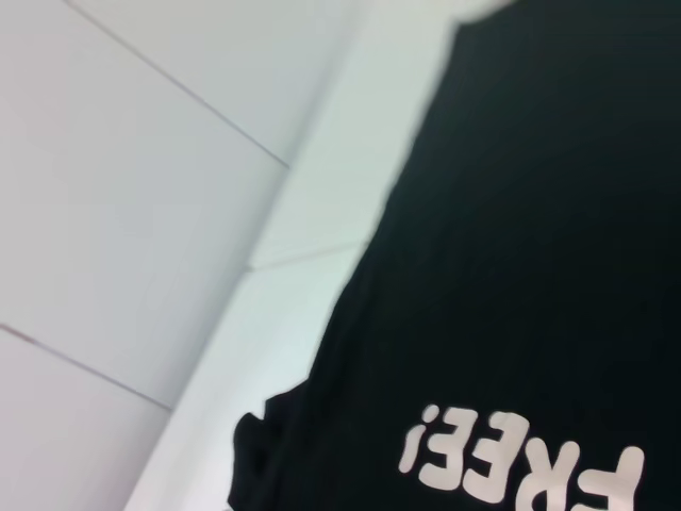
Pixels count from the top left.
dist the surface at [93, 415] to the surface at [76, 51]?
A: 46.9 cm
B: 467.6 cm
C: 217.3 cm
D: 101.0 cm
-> A
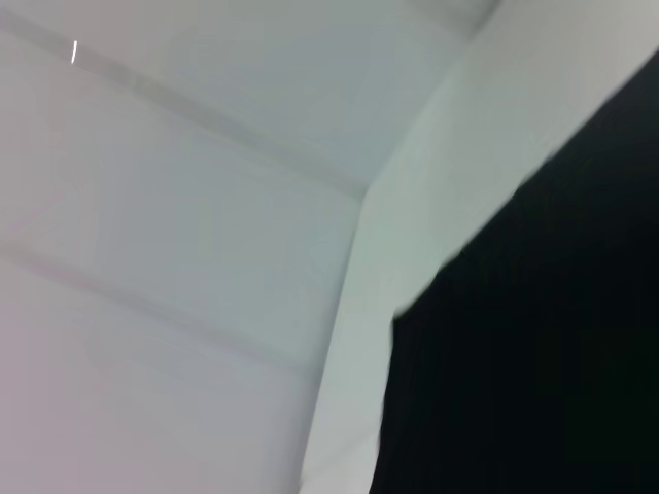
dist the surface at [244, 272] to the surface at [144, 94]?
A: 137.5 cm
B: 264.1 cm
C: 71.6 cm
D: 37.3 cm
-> D
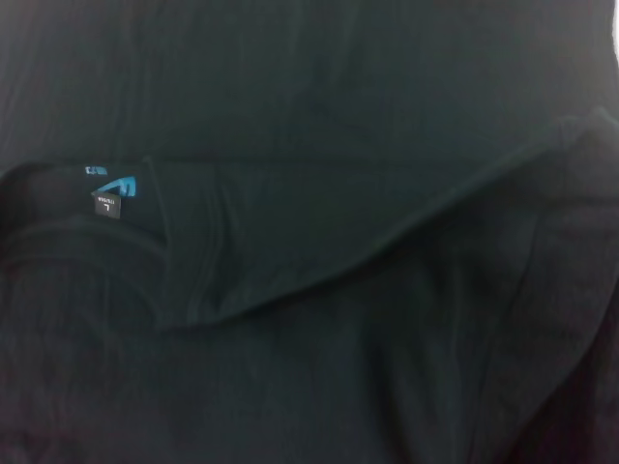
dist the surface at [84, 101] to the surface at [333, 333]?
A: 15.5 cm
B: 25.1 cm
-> B
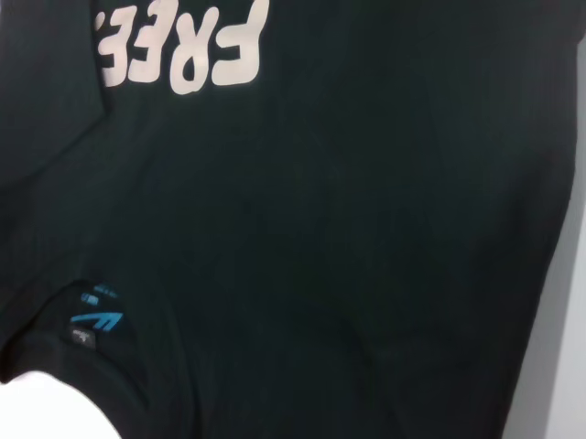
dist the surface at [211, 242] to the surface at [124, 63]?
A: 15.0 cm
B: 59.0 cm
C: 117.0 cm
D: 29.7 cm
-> A
